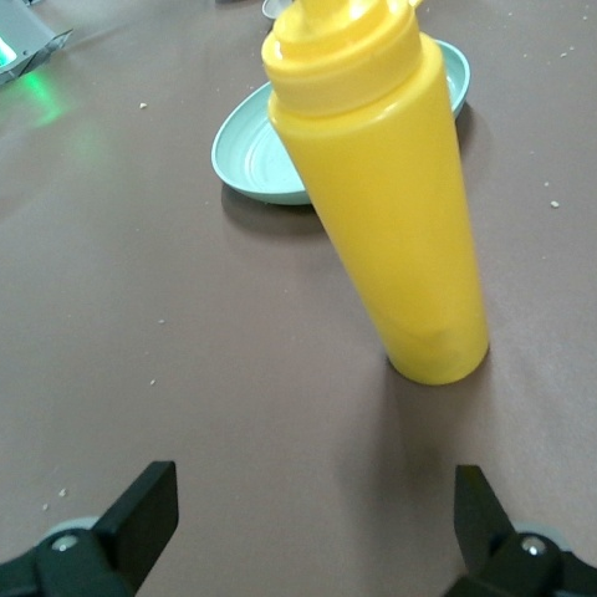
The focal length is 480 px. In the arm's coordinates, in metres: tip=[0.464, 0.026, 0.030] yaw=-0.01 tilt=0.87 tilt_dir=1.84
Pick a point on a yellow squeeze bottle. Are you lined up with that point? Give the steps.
Yellow squeeze bottle: at (358, 102)
Spot straight below the gripper: (355, 508)
Gap right in the picture ≈ 0.047 m
Gap up in the picture ≈ 0.041 m
Picture right, in the arm's axes = (cos(yaw), sin(yaw)) = (cos(-0.01), sin(-0.01)) = (1.000, -0.010)
Picture up, in the arm's axes = (-sin(yaw), cos(yaw)) = (0.010, 1.000)
Move = gap right × picture right + gap up × picture up = 0.047 × (1.000, -0.010) + 0.041 × (0.010, 1.000) = (0.047, 0.041) m
Target = tip + move = (0.464, 0.026) + (0.047, 0.041) = (0.511, 0.067) m
Length of the move = √(0.047² + 0.041²) = 0.062 m
Lined up (within 0.02 m)? 0.062 ≥ 0.02, so no
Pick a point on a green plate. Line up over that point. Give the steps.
Green plate: at (251, 161)
Spot straight below the gripper: (355, 508)
Gap right in the picture ≈ -0.078 m
Gap up in the picture ≈ 0.266 m
Picture right, in the arm's axes = (cos(yaw), sin(yaw)) = (cos(-0.01), sin(-0.01)) = (1.000, -0.010)
Picture up, in the arm's axes = (-sin(yaw), cos(yaw)) = (0.010, 1.000)
Move = gap right × picture right + gap up × picture up = -0.078 × (1.000, -0.010) + 0.266 × (0.010, 1.000) = (-0.075, 0.267) m
Target = tip + move = (0.464, 0.026) + (-0.075, 0.267) = (0.389, 0.293) m
Length of the move = √((-0.075)² + 0.267²) = 0.277 m
Already lined up (within 0.02 m)? 0.277 ≥ 0.02, so no
